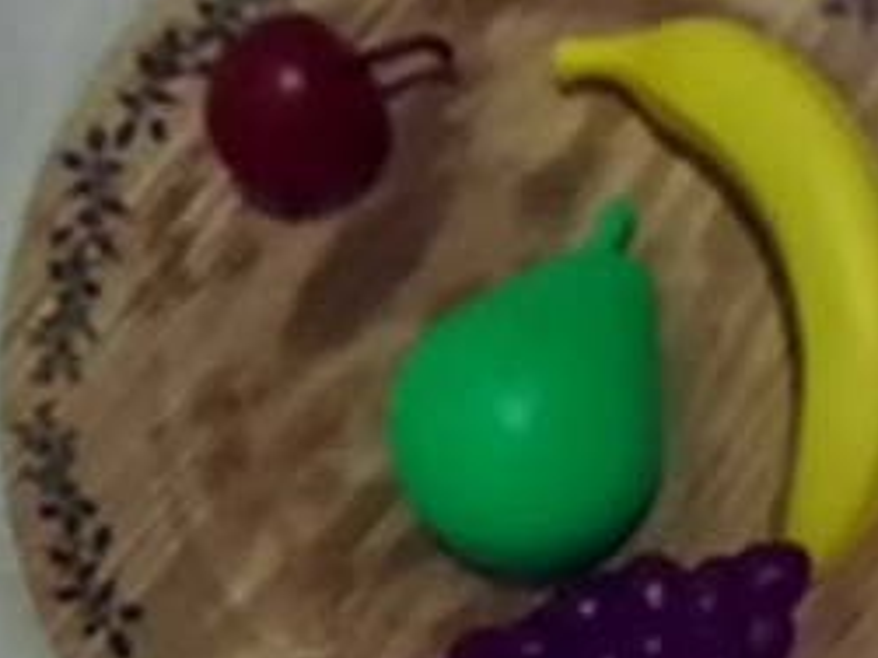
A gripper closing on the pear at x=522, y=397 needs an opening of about 0.07 m.
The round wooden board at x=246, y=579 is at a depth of 0.40 m.
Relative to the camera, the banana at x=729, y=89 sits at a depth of 0.33 m.
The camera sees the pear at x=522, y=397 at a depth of 0.32 m.
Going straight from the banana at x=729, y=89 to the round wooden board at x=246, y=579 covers 0.20 m.
